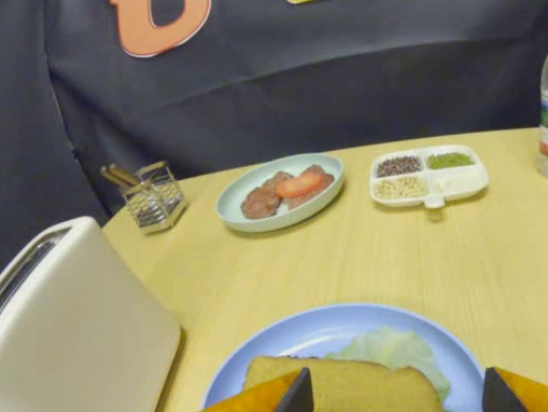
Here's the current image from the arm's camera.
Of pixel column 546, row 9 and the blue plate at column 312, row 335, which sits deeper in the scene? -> Pixel column 546, row 9
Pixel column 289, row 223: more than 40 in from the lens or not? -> No
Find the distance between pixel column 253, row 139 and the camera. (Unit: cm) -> Approx. 81.8 cm
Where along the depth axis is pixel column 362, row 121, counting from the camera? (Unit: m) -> Approx. 0.730 m
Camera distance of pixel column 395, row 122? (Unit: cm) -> Approx. 70.9 cm
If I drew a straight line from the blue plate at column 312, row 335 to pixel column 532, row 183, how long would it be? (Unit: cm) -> Approx. 35.9 cm
